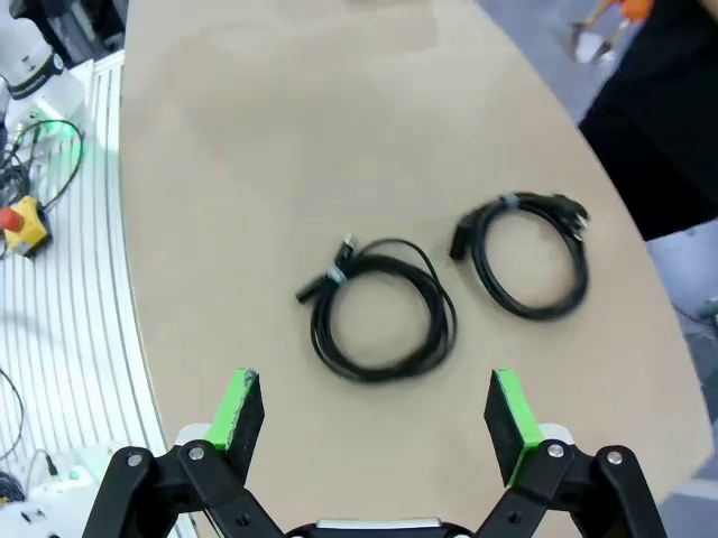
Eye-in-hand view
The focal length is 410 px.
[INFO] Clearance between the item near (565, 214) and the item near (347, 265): 2.5 centimetres
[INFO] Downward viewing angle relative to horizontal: 71 degrees
